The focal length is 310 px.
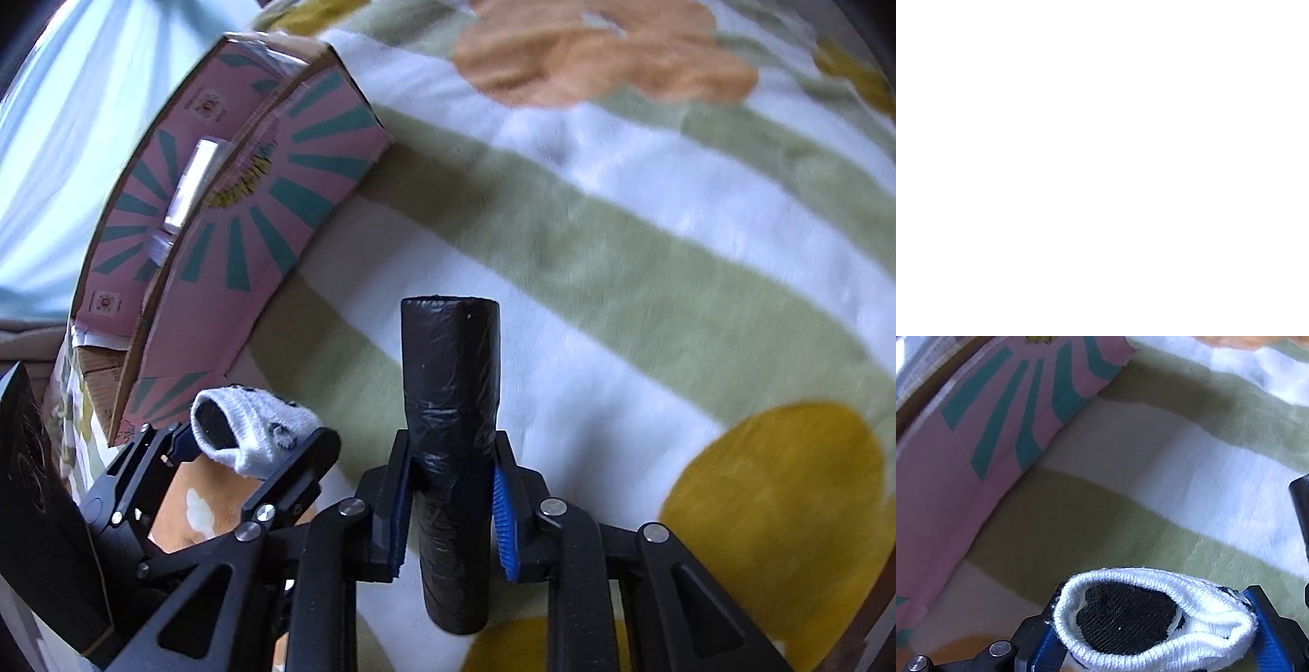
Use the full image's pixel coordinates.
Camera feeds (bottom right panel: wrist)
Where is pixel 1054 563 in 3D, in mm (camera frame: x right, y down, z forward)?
(-25, 30, 155)

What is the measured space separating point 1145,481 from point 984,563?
0.102 metres

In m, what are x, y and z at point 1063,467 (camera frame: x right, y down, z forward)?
(-0.024, -0.022, 0.182)

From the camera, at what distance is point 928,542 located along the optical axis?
0.431 feet

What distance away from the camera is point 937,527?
13.3cm

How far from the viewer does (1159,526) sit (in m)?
0.161

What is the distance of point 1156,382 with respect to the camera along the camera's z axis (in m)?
0.215

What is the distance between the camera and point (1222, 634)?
0.265ft

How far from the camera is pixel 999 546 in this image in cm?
16.2

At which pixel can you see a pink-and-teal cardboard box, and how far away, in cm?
[963, 466], 13.2 cm

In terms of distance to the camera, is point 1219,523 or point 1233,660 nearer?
point 1233,660

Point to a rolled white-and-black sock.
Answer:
[1157,630]

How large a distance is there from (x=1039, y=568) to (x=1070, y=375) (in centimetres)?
11.2

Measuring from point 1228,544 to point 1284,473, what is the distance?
0.220 feet

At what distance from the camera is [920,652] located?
0.137 metres

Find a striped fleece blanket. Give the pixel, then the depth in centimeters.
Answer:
(1260, 406), 20.2 centimeters

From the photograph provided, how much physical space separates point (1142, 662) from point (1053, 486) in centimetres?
11.9

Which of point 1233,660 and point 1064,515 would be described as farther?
point 1064,515

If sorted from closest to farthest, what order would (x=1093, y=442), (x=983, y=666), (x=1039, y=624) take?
1. (x=983, y=666)
2. (x=1039, y=624)
3. (x=1093, y=442)

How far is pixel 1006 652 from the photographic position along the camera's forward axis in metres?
0.077
